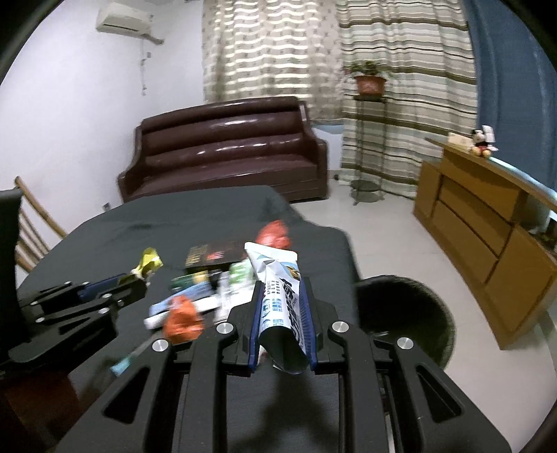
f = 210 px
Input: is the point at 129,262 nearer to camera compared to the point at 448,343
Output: No.
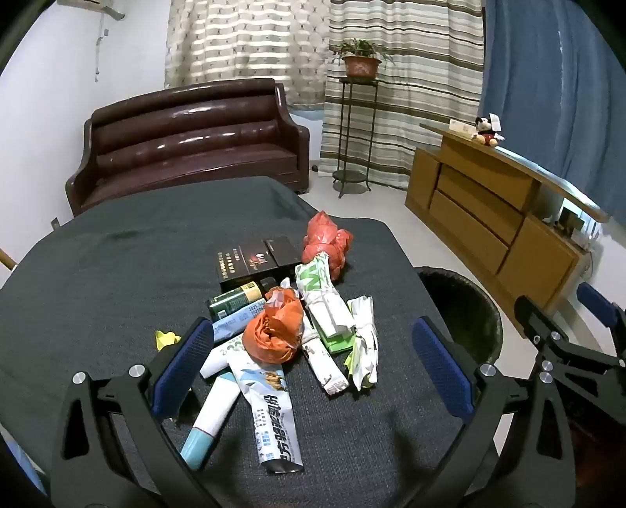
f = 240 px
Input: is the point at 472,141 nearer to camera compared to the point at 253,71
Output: Yes.
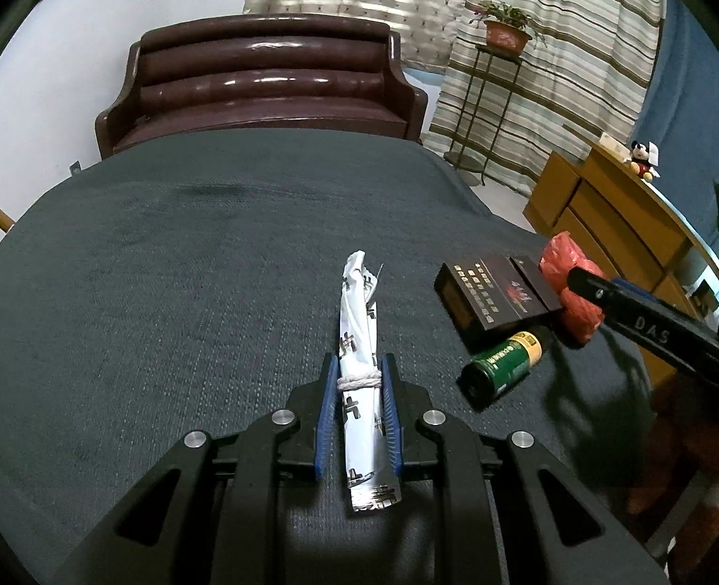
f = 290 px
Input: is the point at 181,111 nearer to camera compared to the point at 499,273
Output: No.
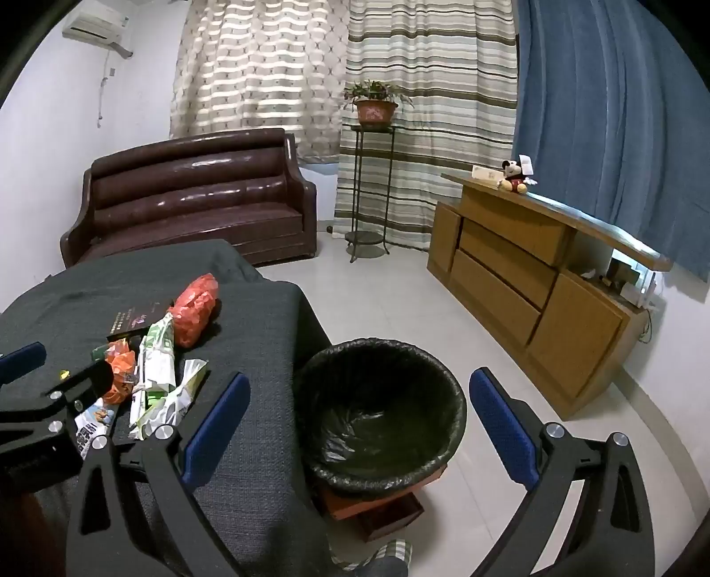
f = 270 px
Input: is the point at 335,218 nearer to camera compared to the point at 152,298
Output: No.
